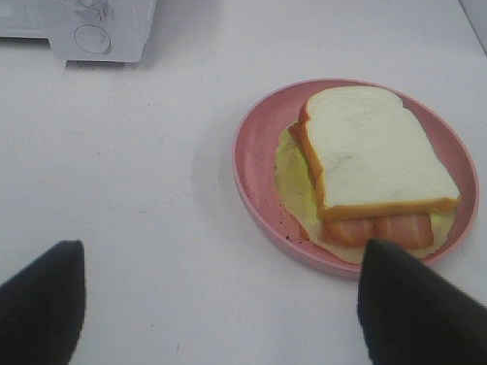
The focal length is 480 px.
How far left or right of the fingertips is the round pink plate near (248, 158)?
Roughly 0.029 m right for the round pink plate near (248, 158).
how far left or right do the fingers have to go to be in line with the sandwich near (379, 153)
Roughly 0.131 m right for the sandwich near (379, 153).
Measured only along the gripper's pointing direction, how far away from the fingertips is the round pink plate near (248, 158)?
0.302 m along the approach axis.
